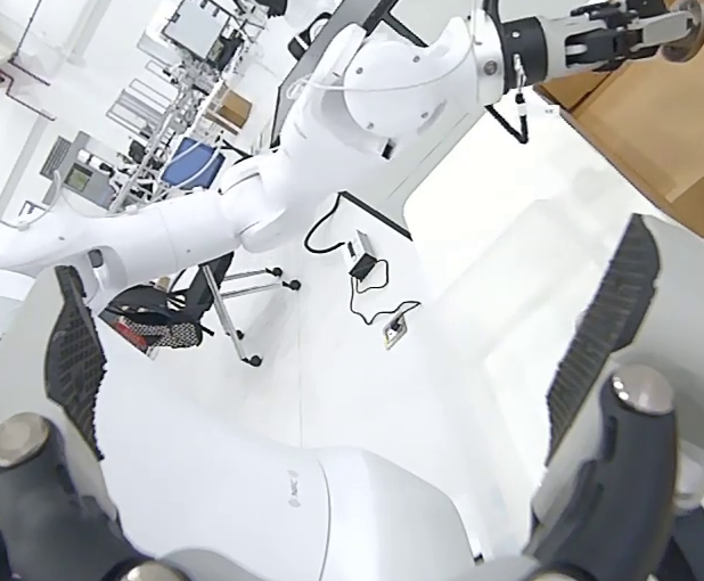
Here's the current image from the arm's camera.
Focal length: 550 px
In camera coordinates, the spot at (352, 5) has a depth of 110 cm.
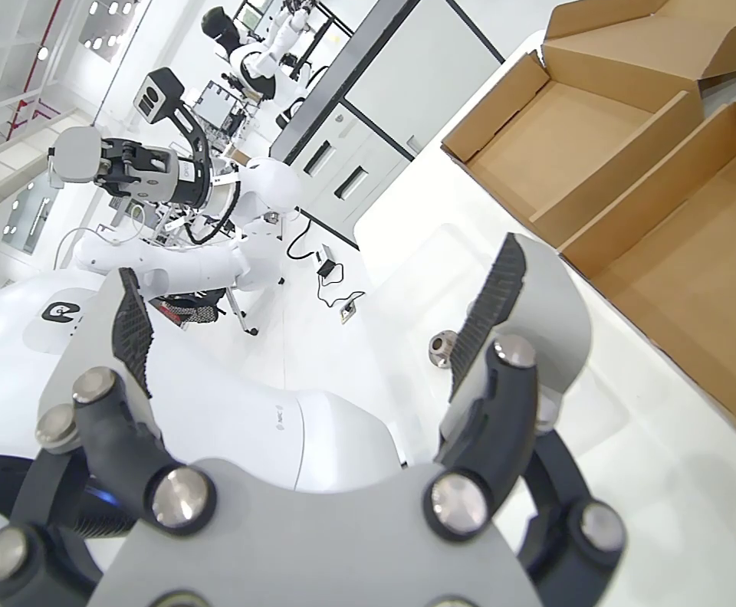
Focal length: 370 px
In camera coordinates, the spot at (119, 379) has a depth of 8 cm.
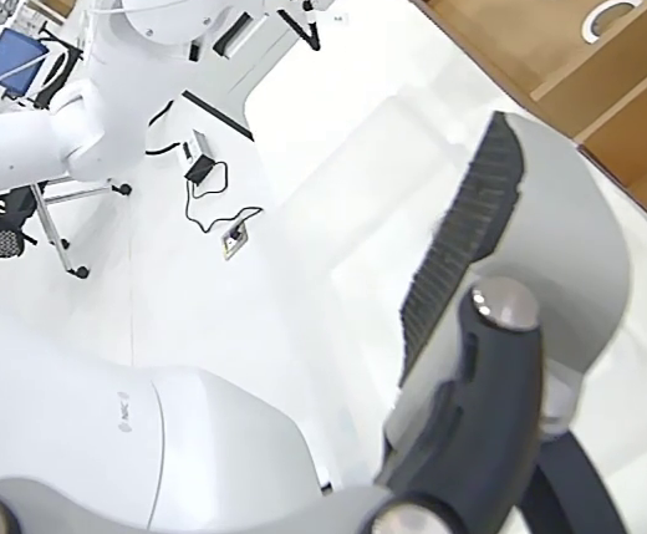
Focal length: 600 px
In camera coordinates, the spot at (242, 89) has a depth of 121 cm.
